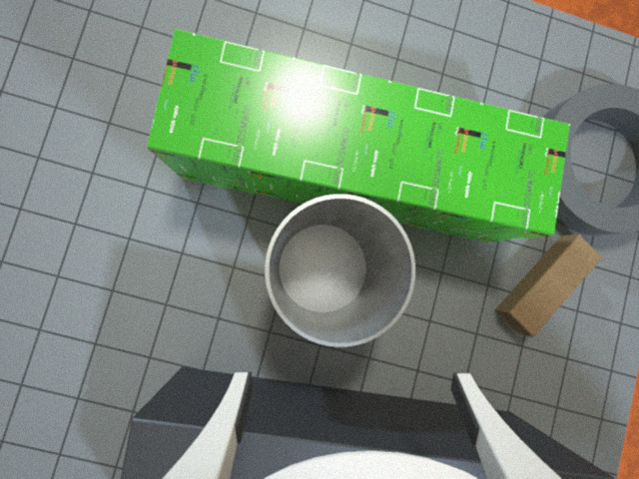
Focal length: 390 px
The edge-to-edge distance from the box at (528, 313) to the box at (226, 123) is 4 cm.
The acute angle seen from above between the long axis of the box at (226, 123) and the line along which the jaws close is 11 deg.
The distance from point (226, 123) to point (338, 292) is 14 cm.
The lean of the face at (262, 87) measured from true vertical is 90 deg.
